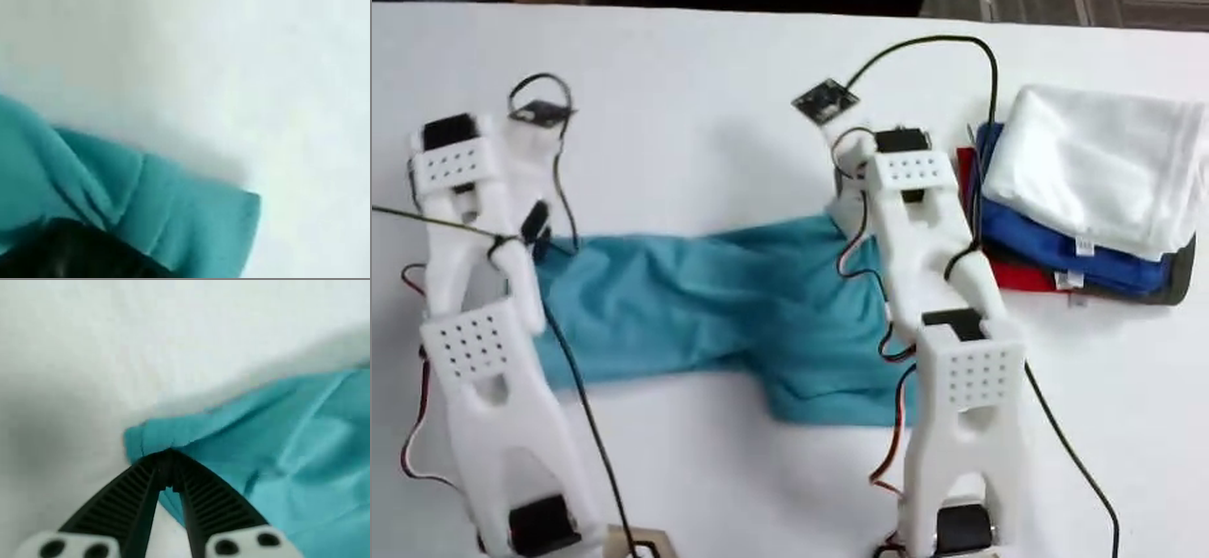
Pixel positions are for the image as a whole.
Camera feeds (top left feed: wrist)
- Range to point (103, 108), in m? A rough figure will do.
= 0.12
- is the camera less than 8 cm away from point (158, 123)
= no
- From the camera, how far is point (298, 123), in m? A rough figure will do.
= 0.13
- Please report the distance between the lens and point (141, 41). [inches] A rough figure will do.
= 5
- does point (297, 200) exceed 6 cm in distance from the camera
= yes
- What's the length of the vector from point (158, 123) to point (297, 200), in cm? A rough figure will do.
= 3
